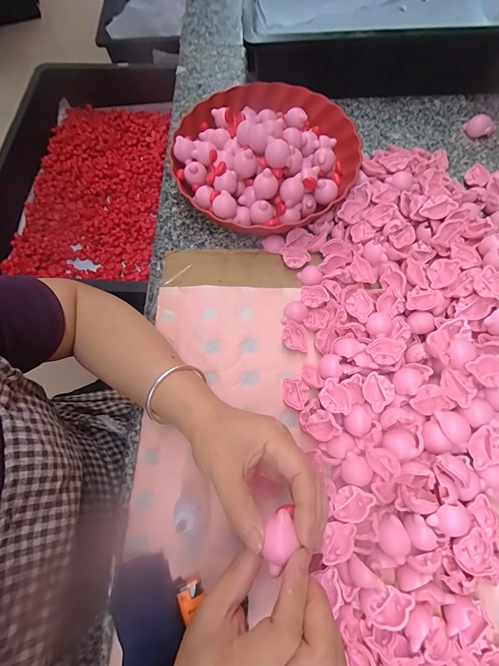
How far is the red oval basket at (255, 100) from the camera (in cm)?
42.7
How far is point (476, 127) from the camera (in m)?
0.465
